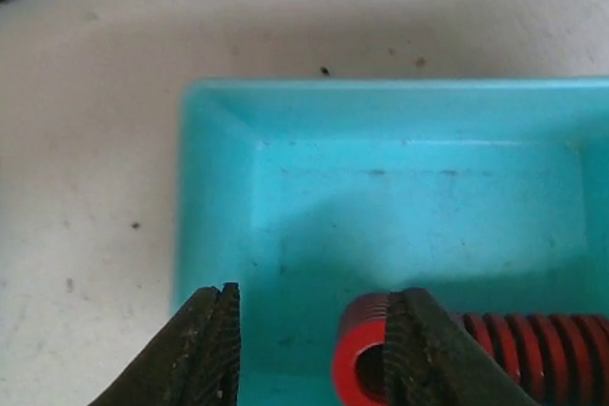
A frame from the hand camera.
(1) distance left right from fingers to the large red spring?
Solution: 3.2 inches right
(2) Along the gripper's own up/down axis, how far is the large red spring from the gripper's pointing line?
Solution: 2.9 inches down
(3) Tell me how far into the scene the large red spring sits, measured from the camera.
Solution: 7.0 inches
